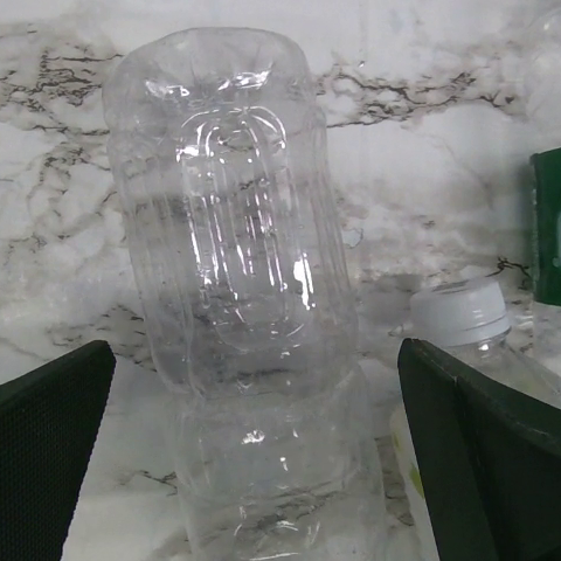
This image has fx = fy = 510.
Query: Hey, quick question: would the white cap near (458,309) be too wide for the gripper if the fingers open to 0.8cm? Reply YES or NO.
Result: YES
Query: For horizontal centring in the photo, must the white cap near (458,309) travel left or right?
Result: Left
